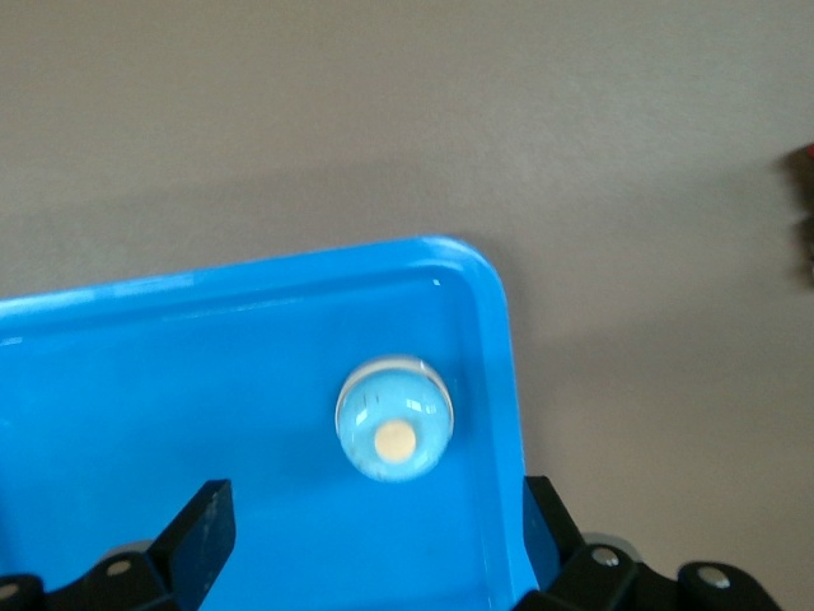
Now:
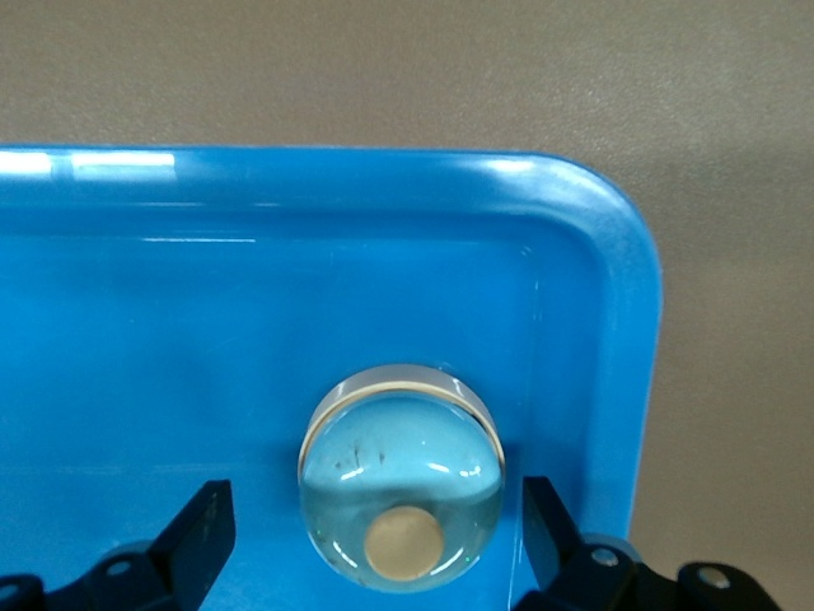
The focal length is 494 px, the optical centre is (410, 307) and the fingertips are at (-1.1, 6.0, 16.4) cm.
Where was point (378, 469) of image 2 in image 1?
[377, 406]
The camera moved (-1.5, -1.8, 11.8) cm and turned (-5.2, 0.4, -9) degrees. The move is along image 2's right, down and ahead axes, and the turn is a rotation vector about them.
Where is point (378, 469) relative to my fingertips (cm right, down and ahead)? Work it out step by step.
In image 1: (377, 406)
Lens distortion: small
With the camera's turn undone = (377, 406) rotated by (5.2, -0.4, 9) degrees = (363, 354)
Shift in y = 354 - 469 = -115 px
Pixels from centre = 354 - 307 = 47 px
Depth = (focal length * move down - pixels from centre * move ahead) / shift = (494 * (-1.8) - 47 * 11.8) / (-115) = (-889.2 - 554.6) / (-115) = -1443.8 / (-115) = 12.6 cm
Right of the camera = (x - centre x) * depth / focal length = (378 - 410) * 12.6 / 494 = -0.8 cm
Down from the camera = (y - centre y) * depth / focal length = (469 - 307) * 12.6 / 494 = 4.1 cm
Offset = (right, down, depth) - fingertips = (-0.8, 4.1, 12.6) - (-1.1, 6.0, 16.4) = (0.3, -1.9, -3.8) cm
Would closing now pinch that exact spot? no
